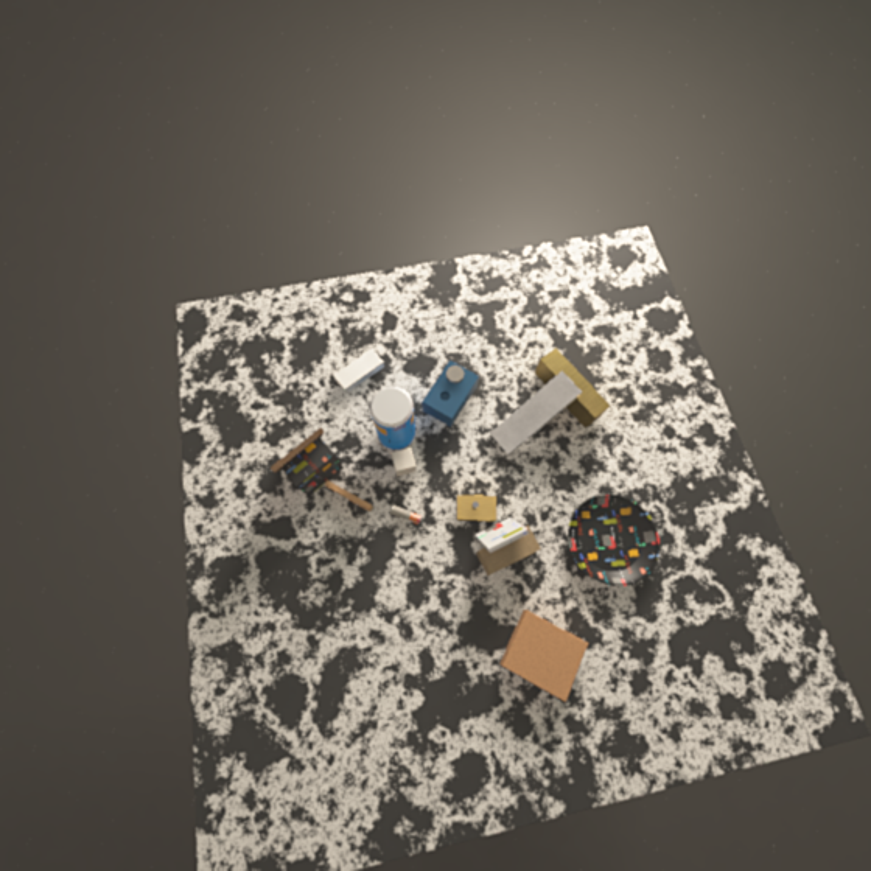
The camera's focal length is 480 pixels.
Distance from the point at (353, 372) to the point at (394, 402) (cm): 16.6
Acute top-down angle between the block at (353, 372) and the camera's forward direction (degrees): 49
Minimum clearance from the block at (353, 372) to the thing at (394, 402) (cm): 8.3
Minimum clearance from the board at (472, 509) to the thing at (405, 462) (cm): 8.1
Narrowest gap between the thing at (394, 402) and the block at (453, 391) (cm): 2.7
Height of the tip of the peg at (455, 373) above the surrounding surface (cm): 0.8
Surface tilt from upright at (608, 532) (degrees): 90
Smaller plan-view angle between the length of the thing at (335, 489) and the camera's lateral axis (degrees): 29
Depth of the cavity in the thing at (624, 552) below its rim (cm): 1.6
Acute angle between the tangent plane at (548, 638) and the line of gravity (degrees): 90
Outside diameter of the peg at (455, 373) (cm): 3.0
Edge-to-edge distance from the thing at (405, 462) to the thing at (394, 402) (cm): 1.1
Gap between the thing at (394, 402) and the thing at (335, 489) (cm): 9.9
